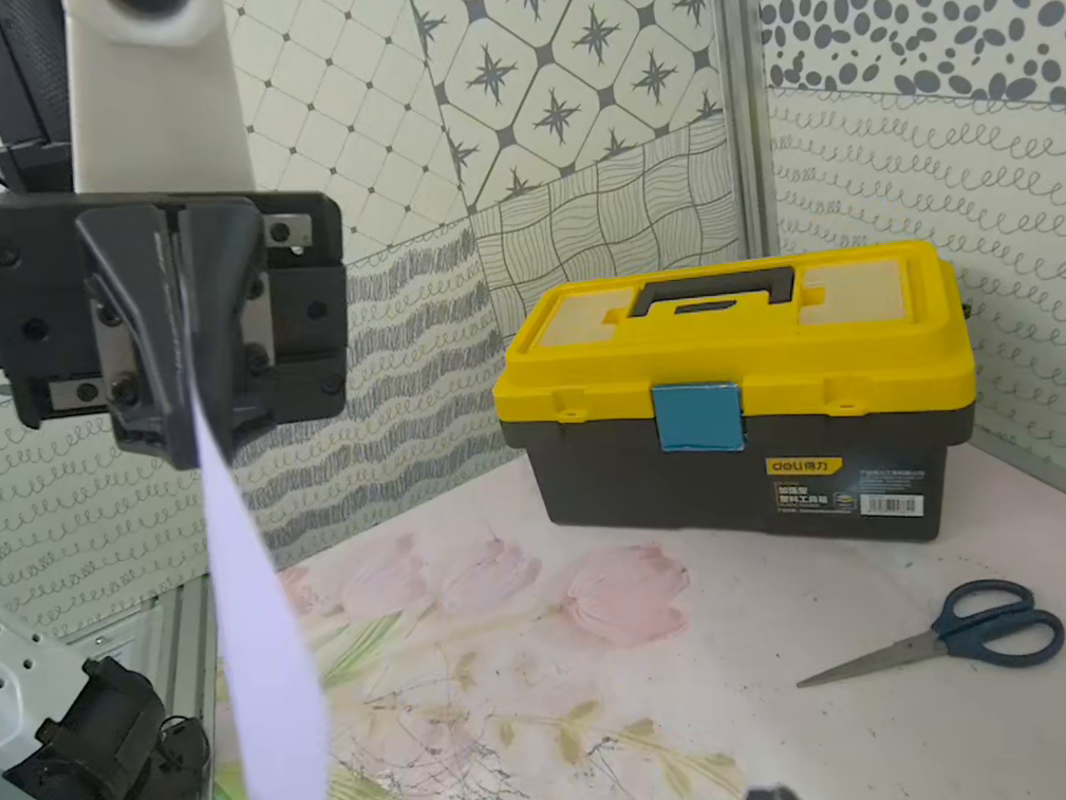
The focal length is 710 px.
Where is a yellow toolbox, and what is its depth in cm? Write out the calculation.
Position in the image: (735, 390)
Edges: (509, 441), (974, 383)
Span in pixels = √((974 − 509)² + (441 − 383)²) = 469 px
Actual span ≈ 34.9 cm
Depth = focal length × actual span / span in pixels = 710 × 34.9 / 469 = 52.8 cm
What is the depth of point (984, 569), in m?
0.53
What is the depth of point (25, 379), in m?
0.21
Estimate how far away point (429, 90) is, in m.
0.69
